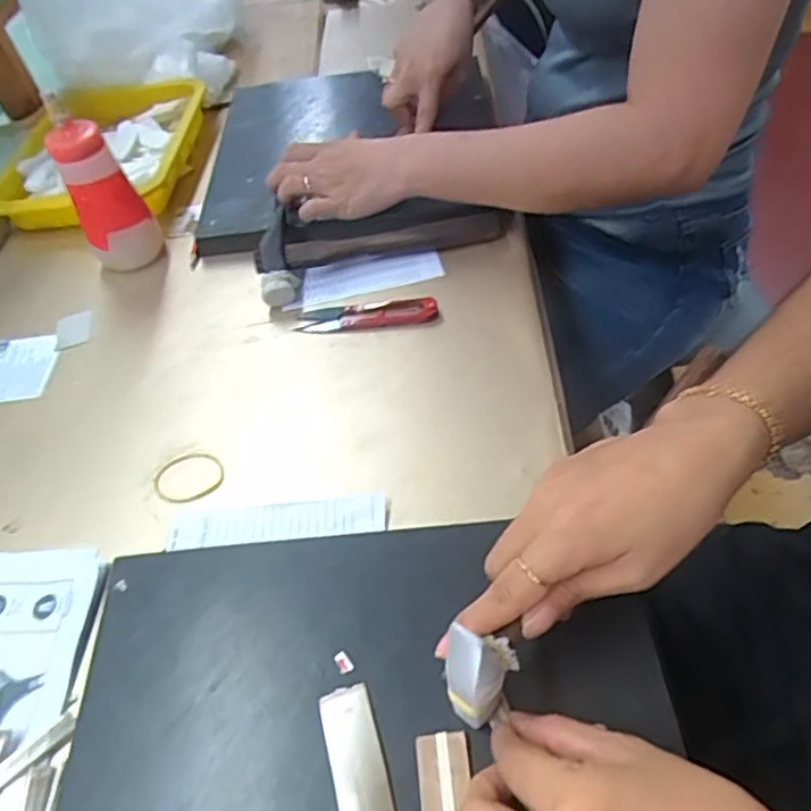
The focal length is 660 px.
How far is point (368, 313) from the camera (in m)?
0.55
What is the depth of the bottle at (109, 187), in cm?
58.7
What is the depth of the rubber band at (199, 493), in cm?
47.0
